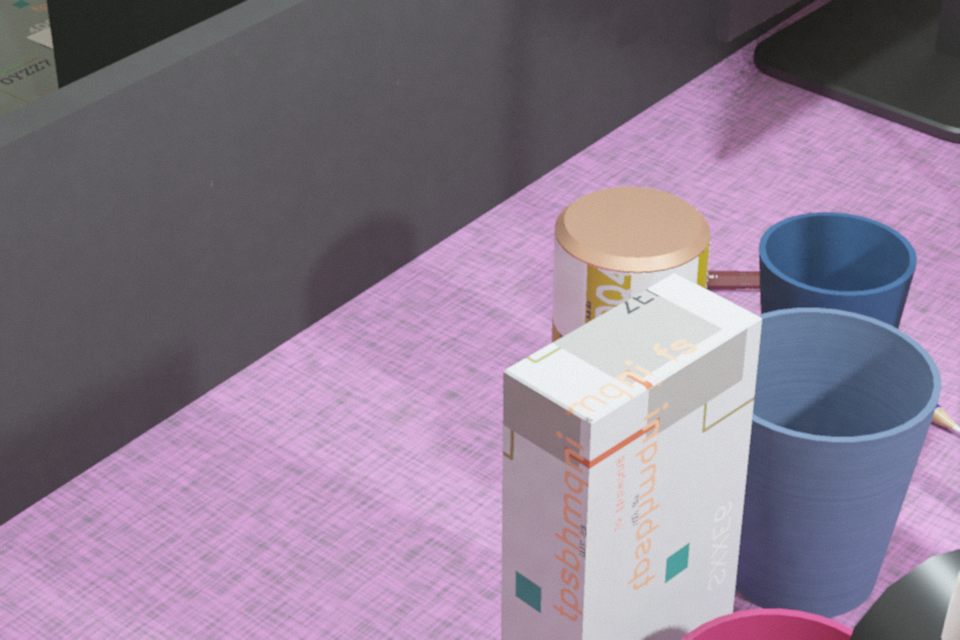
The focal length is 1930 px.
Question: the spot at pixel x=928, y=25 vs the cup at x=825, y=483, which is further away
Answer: spot at pixel x=928, y=25

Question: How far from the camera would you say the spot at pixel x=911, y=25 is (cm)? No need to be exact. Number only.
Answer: 123

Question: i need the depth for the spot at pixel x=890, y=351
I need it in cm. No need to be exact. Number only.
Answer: 78

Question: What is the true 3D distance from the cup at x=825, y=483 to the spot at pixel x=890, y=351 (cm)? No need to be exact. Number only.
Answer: 8

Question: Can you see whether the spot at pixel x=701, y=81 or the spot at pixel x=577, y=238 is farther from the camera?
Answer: spot at pixel x=701, y=81

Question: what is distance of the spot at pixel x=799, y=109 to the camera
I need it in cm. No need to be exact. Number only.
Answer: 115

